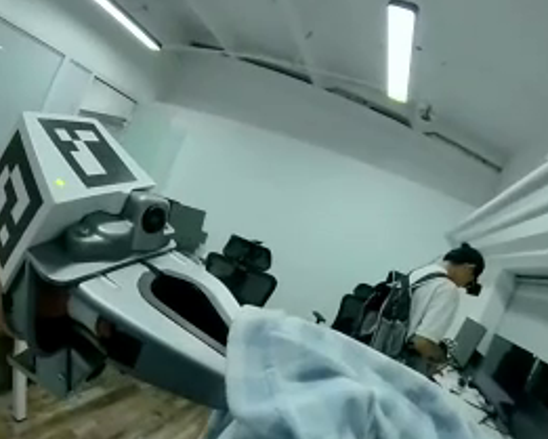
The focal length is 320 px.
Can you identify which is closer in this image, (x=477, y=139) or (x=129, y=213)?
(x=129, y=213)

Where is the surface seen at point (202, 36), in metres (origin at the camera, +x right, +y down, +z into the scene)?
(-1.186, -2.907, 5.041)

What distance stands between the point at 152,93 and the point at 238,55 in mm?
1825

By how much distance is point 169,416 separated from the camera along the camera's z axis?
174.5 cm

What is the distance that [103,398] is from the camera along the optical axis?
5.637 feet

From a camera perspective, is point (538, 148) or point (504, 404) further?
point (538, 148)

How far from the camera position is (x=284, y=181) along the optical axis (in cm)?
443.0

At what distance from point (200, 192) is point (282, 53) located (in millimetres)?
2243

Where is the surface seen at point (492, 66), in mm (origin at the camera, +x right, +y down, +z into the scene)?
(1845, -1504, 2426)

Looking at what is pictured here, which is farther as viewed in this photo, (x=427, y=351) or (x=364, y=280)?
(x=364, y=280)

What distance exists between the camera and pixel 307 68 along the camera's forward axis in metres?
4.035

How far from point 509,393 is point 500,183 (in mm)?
3073

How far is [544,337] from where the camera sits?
1.616 m

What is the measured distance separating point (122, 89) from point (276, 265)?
139.64 inches

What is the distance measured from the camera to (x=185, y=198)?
15.793 feet

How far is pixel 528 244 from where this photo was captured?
209.4cm

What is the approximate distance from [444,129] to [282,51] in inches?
95.62

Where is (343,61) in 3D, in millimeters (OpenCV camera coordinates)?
(774, -1965, 3836)

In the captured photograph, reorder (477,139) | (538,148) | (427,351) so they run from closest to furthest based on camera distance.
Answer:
(427,351) → (538,148) → (477,139)

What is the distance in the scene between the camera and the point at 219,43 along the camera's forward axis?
5008 millimetres

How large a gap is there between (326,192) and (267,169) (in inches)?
35.04

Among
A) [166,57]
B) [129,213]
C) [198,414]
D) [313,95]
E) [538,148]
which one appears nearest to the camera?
[129,213]

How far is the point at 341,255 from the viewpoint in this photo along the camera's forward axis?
401.3 cm
